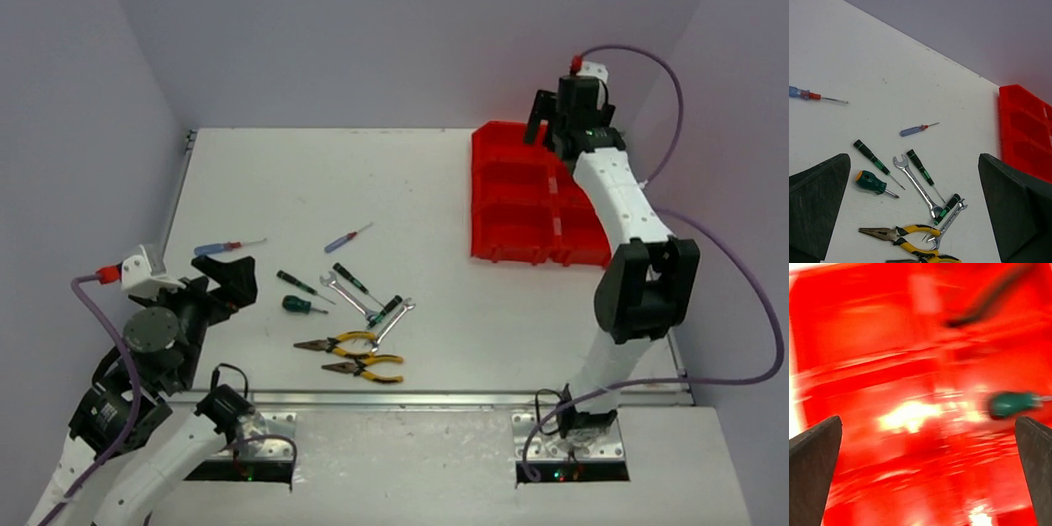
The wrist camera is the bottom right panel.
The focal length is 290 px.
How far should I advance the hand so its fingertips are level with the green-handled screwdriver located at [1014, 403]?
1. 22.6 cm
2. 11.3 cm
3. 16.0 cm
2
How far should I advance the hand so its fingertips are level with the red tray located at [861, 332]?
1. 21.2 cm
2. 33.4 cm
1
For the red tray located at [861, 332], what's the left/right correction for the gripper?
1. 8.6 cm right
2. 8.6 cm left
2
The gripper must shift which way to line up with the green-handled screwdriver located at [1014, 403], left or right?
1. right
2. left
1
